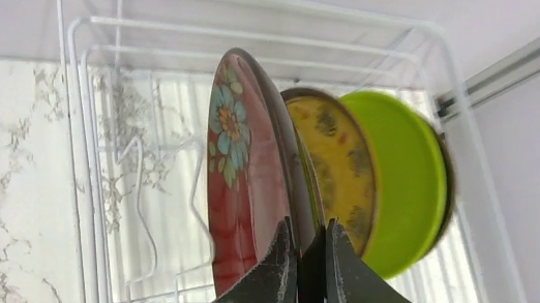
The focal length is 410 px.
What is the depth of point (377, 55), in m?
0.396
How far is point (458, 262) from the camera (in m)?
0.461
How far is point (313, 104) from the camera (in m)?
0.288
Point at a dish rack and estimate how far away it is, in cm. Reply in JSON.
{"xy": [145, 36], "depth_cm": 29.5}
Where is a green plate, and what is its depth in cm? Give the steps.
Pixel: (411, 171)
Edge pixels: (387, 95), (411, 264)
Apparent span = √((411 - 387)² + (264 - 95)²) = 171 px
Physical span ≈ 12.4 cm
Distance from the camera = focal length · physical span / apparent span = 410 · 12.4 / 171 = 29.7 cm
